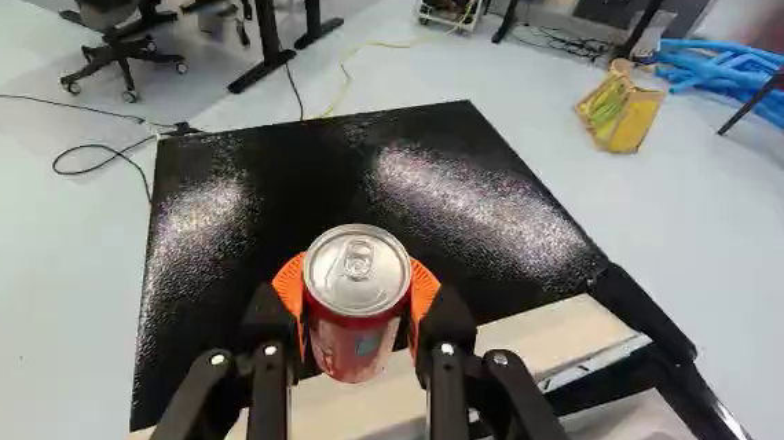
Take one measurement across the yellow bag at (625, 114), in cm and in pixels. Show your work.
True size ≈ 38.2 cm
Edges: (595, 89), (646, 131)
Apparent size = √((646 - 595)² + (131 - 89)²) = 66 px
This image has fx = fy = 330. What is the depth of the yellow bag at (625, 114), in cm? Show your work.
Distance = focal length × true size / apparent size = 330 × 38.2 / 66 = 191.0 cm
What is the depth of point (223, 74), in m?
2.037
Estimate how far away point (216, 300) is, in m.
0.309
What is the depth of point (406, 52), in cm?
238.7
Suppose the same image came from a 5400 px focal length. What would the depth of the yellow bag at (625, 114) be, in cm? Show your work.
Distance = focal length × true size / apparent size = 5400 × 38.2 / 66 = 3125.5 cm
